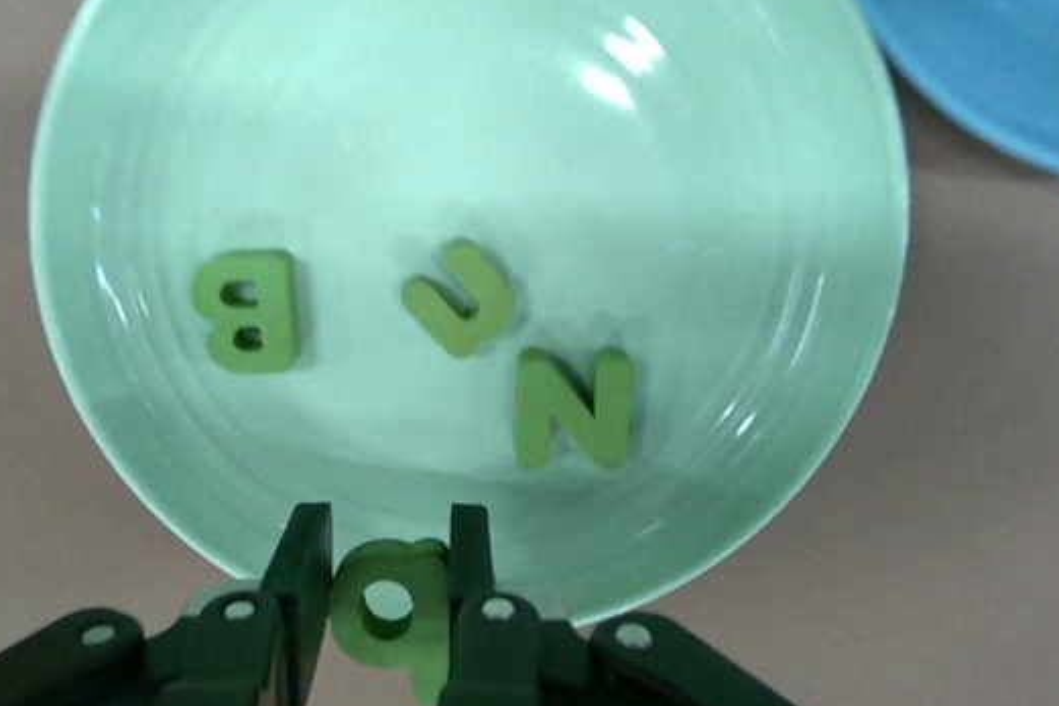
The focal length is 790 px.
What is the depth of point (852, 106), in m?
0.174
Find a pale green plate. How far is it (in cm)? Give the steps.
Location: (509, 19)
Endpoints: (39, 132), (903, 249)
Apparent span = √((903 - 39)² + (249 - 132)²) = 872 px
True span ≈ 19.3 cm
Distance = focal length × true span / apparent span = 790 × 19.3 / 872 = 17.5 cm
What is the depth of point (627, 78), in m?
0.190
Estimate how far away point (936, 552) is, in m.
0.226
